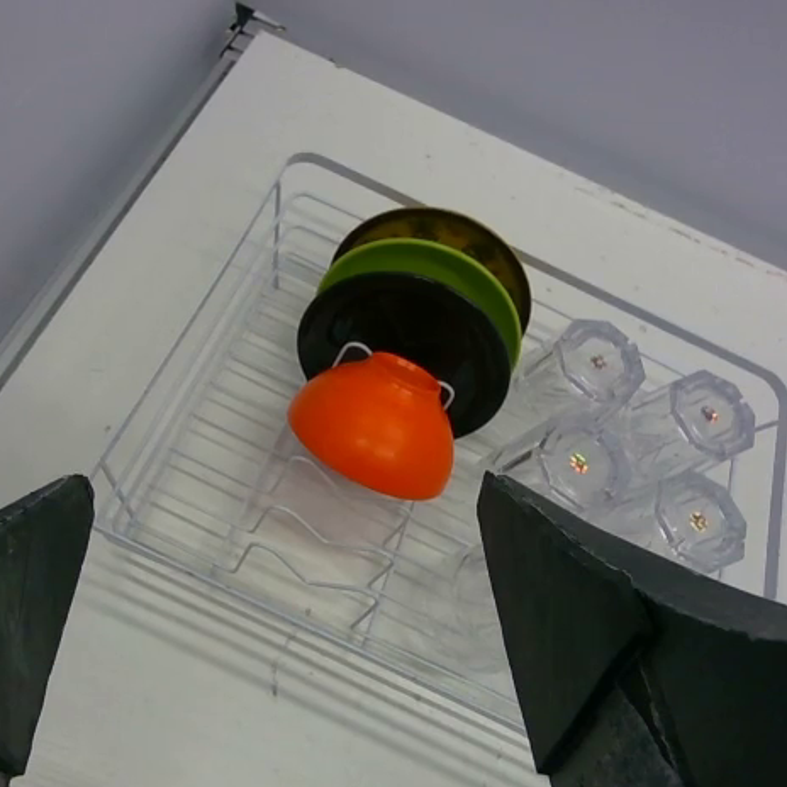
1. Find the distance between the green plate at pixel column 404, row 255 and the camera.
(A) 0.43 metres (B) 0.15 metres (C) 0.26 metres
A
2. If I'm looking through this camera, how far away is the dish rack at pixel column 209, row 487?
(A) 0.22 metres (B) 0.47 metres
B
3. Compute the depth of the black plate at pixel column 413, row 318 in camera coordinates.
(A) 0.43 metres (B) 0.93 metres
A
